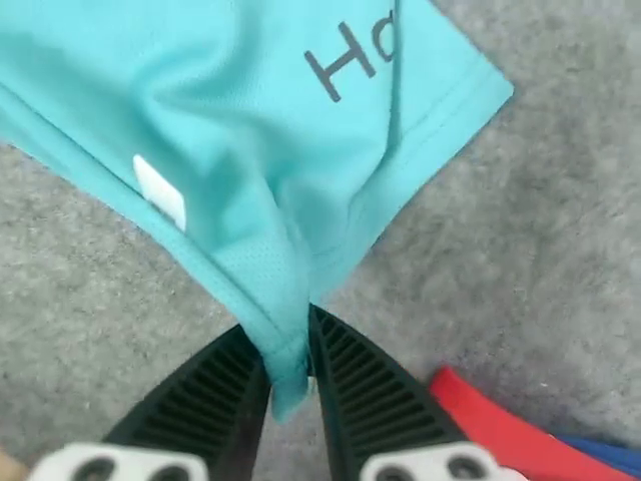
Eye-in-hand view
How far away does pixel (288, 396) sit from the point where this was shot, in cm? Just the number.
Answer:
12.8
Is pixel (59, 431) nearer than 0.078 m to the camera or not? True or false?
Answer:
false
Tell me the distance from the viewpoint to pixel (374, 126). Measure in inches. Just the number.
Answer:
6.1
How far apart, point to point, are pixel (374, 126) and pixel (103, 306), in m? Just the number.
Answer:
0.125
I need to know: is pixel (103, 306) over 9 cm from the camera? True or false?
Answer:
true
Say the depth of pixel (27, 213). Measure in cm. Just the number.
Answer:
16.5
